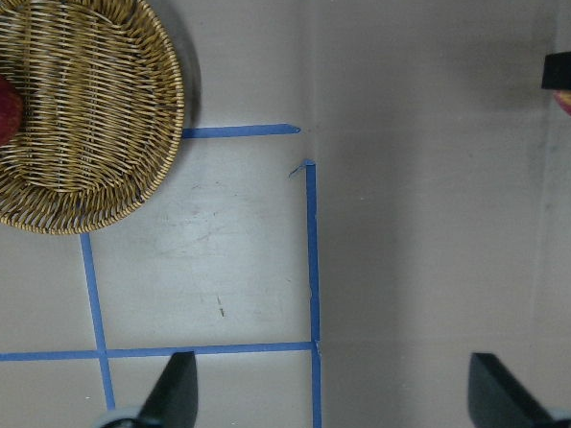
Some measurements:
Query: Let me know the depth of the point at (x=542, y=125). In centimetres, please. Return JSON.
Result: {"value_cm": 44.4}
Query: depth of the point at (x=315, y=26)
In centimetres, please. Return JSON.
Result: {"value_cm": 42.1}
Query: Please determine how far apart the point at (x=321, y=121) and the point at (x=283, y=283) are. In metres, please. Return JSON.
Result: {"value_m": 0.174}
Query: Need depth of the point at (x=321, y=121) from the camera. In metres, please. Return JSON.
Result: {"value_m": 0.440}
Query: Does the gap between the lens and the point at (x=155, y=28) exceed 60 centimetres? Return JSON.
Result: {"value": false}
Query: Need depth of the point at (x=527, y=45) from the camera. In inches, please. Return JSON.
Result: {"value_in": 16.9}
